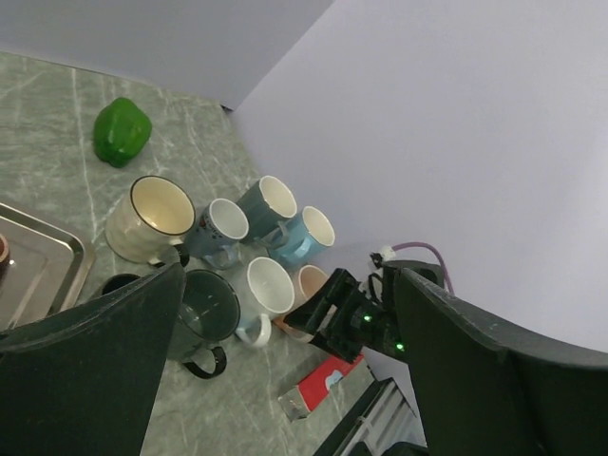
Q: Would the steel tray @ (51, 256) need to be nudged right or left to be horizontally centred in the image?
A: Right.
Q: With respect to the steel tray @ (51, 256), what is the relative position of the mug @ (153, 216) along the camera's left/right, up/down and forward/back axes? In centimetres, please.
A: Right: 10.0 cm, then up: 4.7 cm, then forward: 4.3 cm.
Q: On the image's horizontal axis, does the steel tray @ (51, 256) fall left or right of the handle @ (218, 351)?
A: Left.
